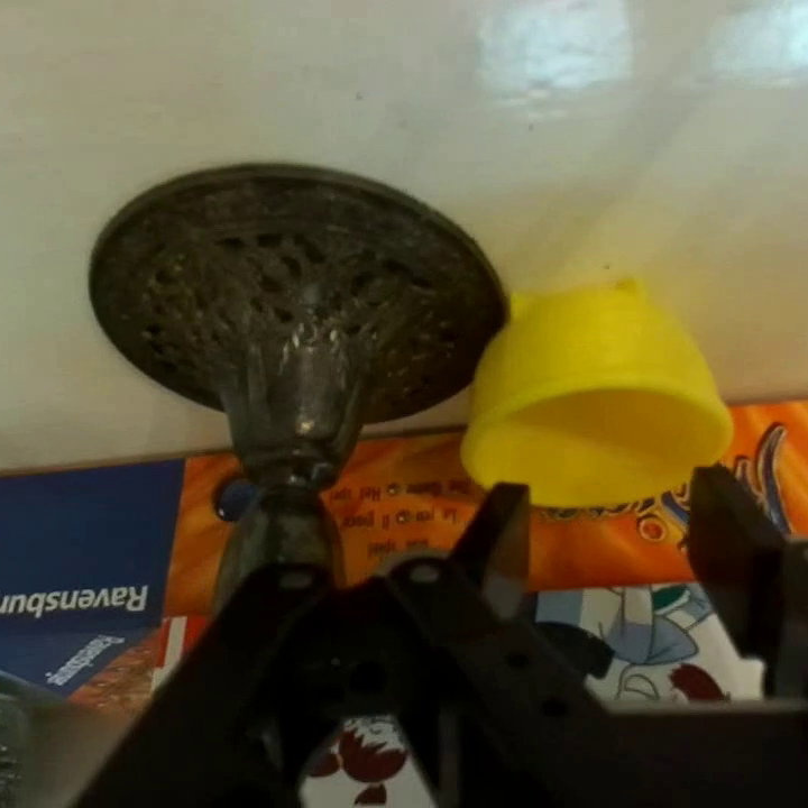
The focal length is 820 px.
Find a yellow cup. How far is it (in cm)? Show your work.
Pixel: (598, 419)
Edges: (471, 412), (712, 379)
Size in pixels = √((712 − 471)² + (412 − 379)²) = 243 px
Real size ≈ 5.0 cm
Depth = focal length × real size / size in pixels = 820 × 5.0 / 243 = 16.9 cm
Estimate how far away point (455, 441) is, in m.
0.23
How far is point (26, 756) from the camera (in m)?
0.47
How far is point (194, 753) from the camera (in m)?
0.09
